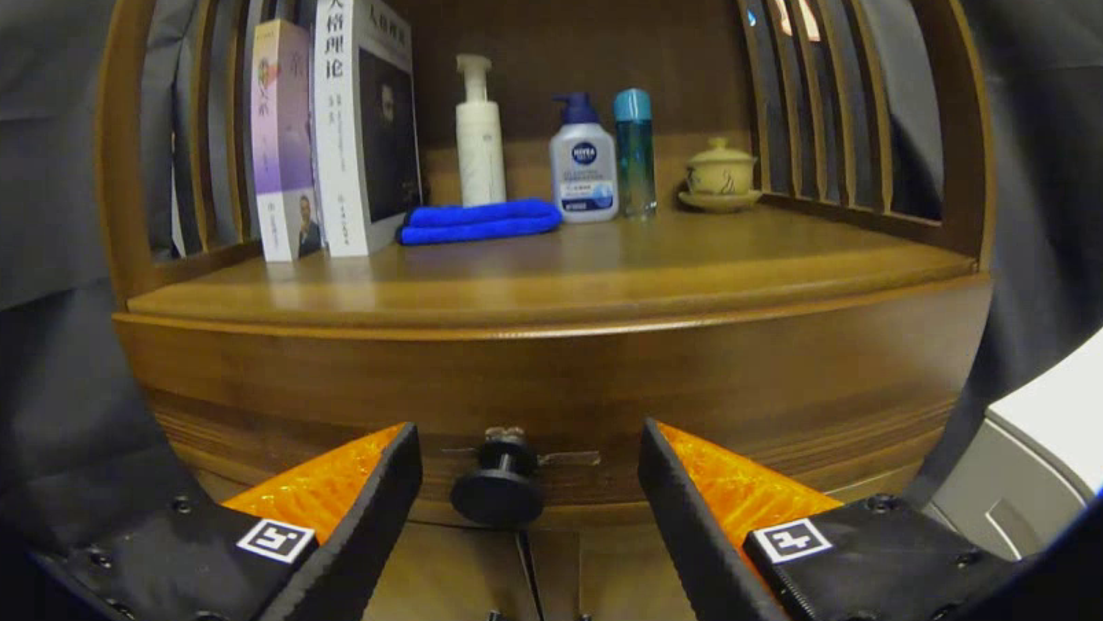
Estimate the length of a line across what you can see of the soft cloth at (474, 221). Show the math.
Actual size ≈ 13.2 cm
Edges: (403, 227), (559, 215)
Apparent size = sqrt((559 - 403)^2 + (227 - 215)^2) = 156 px
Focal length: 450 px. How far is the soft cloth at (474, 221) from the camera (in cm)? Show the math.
Distance from the camera = focal length * actual size / apparent size = 450 * 13.2 / 156 = 38.1 cm
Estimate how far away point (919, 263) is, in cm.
18.5
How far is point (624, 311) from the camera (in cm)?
19.0
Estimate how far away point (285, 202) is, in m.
0.329
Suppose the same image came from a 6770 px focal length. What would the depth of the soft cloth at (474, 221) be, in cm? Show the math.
Distance from the camera = focal length * actual size / apparent size = 6770 * 13.2 / 156 = 572.8 cm
